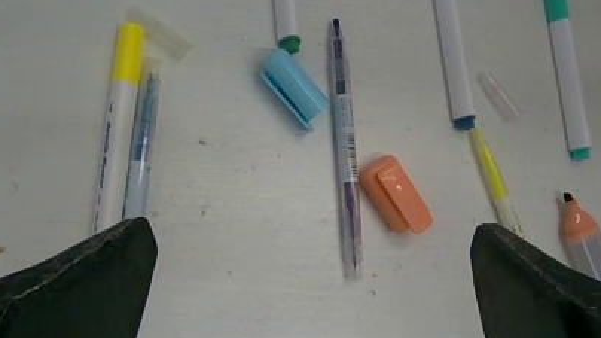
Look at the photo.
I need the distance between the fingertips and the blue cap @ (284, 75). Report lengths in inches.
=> 6.5
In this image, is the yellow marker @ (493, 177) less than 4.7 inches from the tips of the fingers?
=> No
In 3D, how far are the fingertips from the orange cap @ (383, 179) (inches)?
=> 6.7
